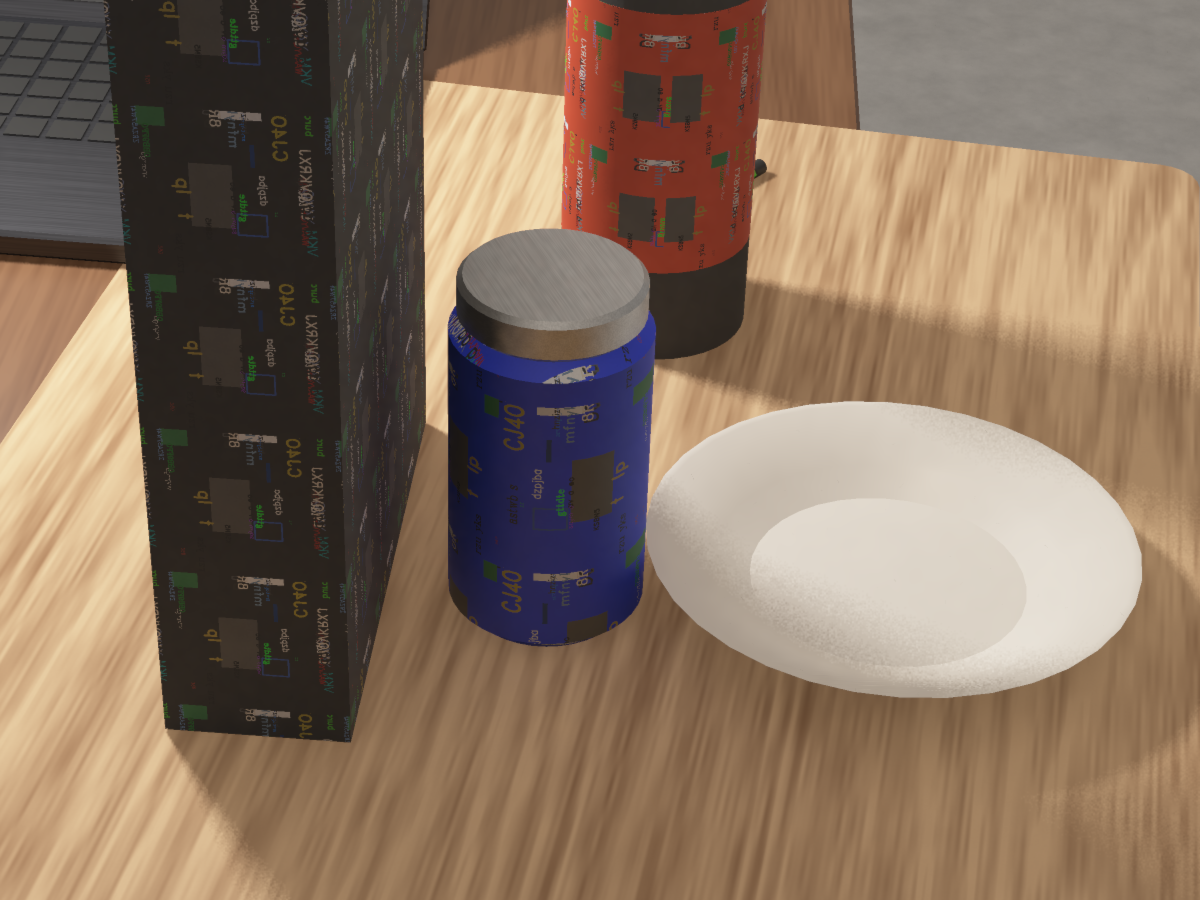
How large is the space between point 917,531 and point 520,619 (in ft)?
0.52

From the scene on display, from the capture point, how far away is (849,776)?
0.83 meters

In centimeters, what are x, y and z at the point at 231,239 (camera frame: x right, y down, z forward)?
(-10.5, -6.0, 73.5)

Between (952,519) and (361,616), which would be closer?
(361,616)

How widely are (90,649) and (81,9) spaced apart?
18.50 inches

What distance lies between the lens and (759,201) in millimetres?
1145

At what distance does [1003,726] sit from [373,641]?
0.21m

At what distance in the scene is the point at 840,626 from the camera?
0.89 m

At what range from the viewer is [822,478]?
956 mm

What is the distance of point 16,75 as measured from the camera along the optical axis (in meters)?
1.20

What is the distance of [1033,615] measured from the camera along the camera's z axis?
2.942 feet

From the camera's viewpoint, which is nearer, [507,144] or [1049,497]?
[1049,497]

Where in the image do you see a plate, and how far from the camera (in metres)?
(894, 549), 0.929 metres

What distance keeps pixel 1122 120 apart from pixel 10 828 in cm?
264.6

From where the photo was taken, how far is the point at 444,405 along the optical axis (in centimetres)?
100.3

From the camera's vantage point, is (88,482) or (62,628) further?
(88,482)

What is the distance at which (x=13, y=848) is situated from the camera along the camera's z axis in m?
0.80

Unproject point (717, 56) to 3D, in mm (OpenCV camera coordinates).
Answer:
(44, -147, 965)
